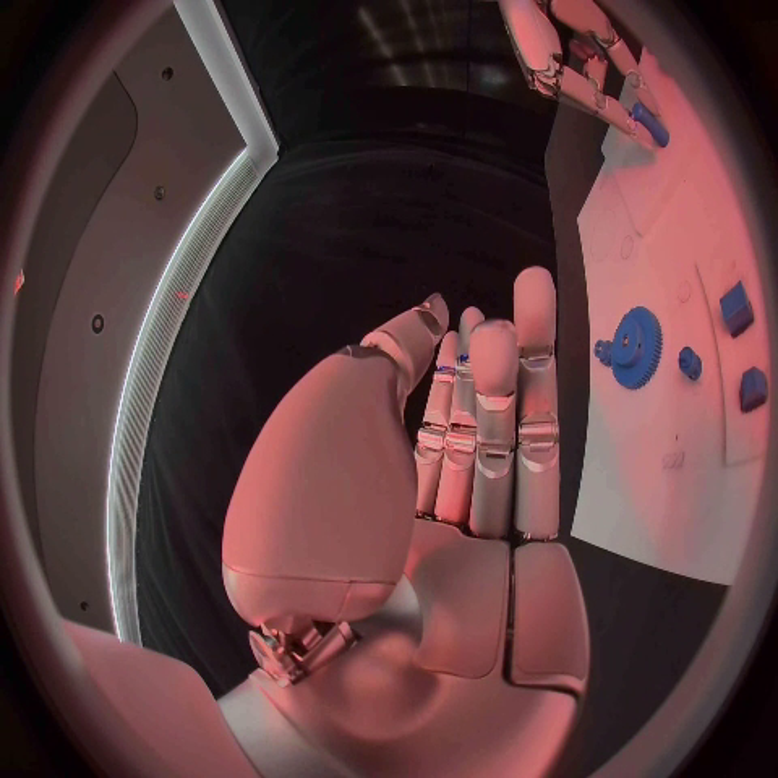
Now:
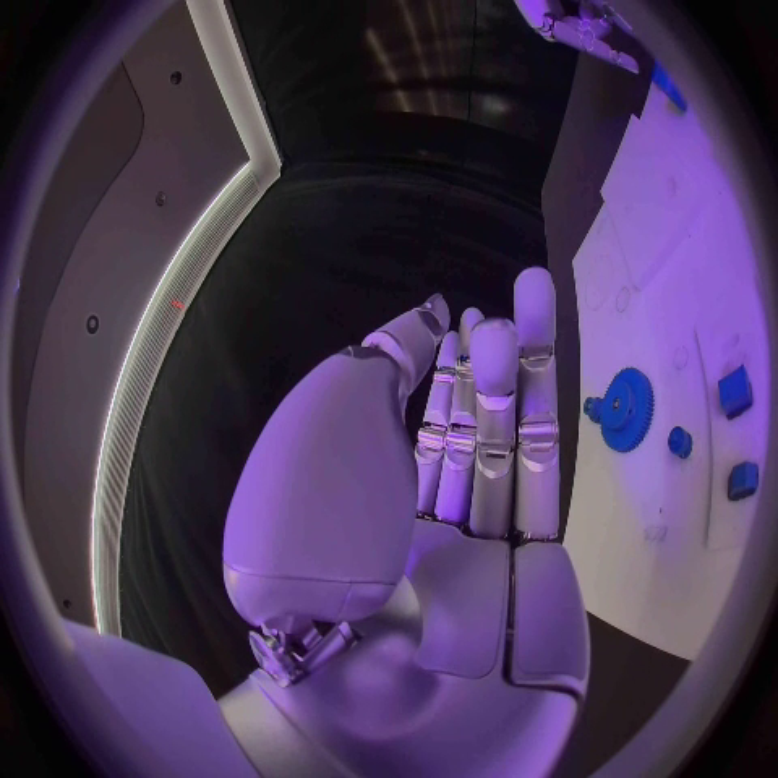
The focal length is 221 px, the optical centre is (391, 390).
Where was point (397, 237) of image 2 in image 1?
[400, 209]
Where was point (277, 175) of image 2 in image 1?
[276, 159]
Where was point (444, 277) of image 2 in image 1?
[447, 250]
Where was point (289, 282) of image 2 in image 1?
[293, 262]
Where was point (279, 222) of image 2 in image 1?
[280, 205]
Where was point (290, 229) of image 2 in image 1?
[292, 210]
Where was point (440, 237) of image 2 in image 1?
[443, 207]
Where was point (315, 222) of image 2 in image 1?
[316, 202]
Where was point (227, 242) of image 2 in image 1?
[228, 230]
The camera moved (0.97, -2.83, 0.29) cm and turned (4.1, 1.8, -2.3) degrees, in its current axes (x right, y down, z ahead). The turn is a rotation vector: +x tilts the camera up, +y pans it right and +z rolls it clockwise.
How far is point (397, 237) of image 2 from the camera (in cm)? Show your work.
In image 1: (400, 209)
Lens distortion: too large to triangulate
Estimated depth ≈ 85.0 cm
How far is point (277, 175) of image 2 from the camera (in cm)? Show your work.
In image 1: (276, 159)
Lens distortion: too large to triangulate
Estimated depth ≈ 131.5 cm
